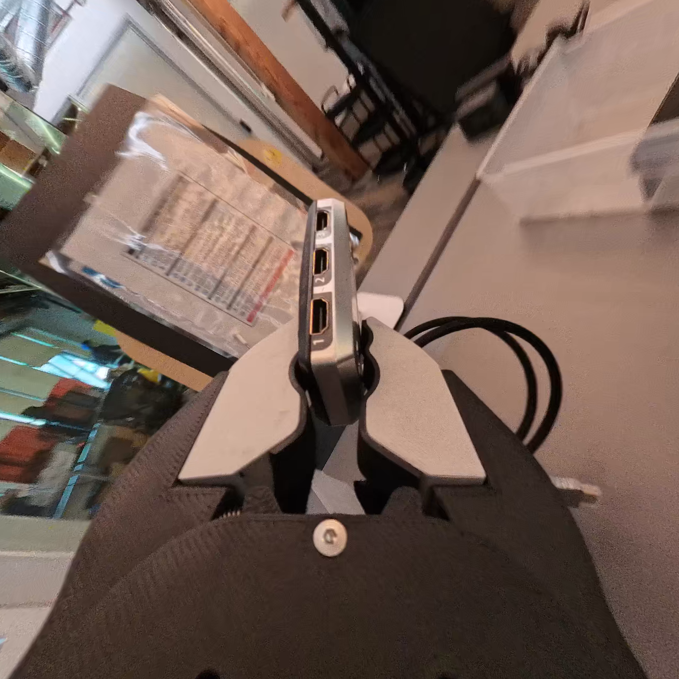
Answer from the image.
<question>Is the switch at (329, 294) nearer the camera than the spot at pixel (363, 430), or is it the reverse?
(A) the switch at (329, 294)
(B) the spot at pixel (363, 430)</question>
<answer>B</answer>
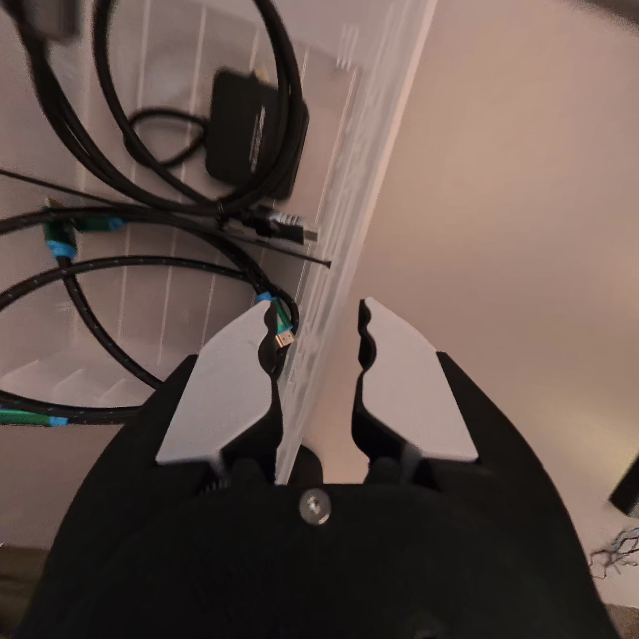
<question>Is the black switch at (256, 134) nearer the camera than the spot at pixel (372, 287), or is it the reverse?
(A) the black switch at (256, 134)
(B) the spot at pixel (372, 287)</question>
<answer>A</answer>
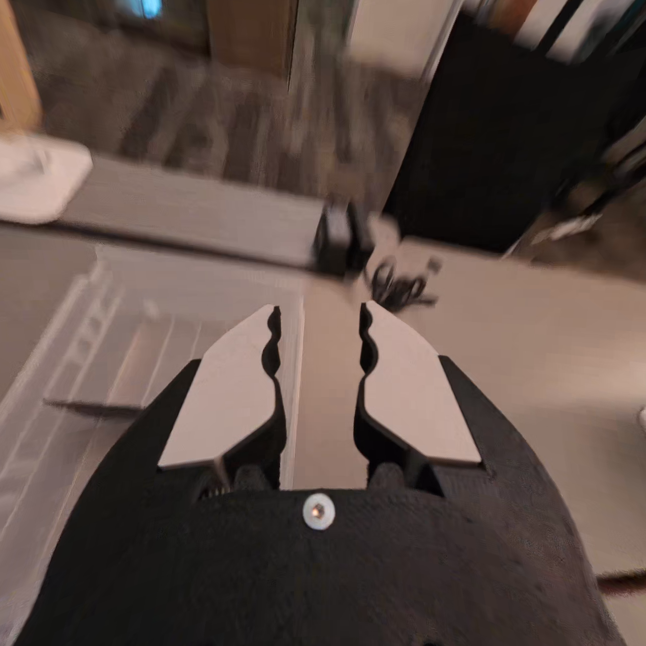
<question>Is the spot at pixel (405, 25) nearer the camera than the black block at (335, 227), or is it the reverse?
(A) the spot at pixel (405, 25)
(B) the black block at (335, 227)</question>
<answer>B</answer>
